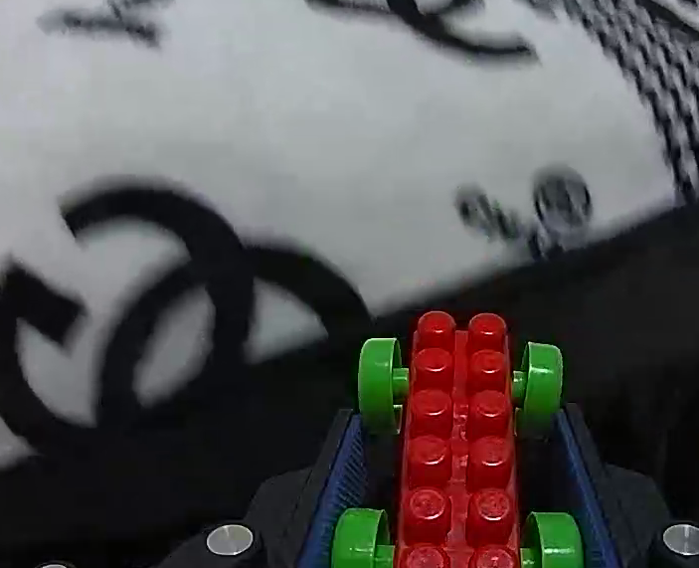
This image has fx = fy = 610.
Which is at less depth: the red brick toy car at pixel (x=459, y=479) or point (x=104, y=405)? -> red brick toy car at pixel (x=459, y=479)
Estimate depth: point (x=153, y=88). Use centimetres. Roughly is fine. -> 20
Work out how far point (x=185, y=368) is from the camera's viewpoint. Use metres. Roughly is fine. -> 0.17
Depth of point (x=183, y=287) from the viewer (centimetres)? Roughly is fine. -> 18
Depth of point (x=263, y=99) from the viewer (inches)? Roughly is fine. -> 8
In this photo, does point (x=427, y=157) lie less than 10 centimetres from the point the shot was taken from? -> No.
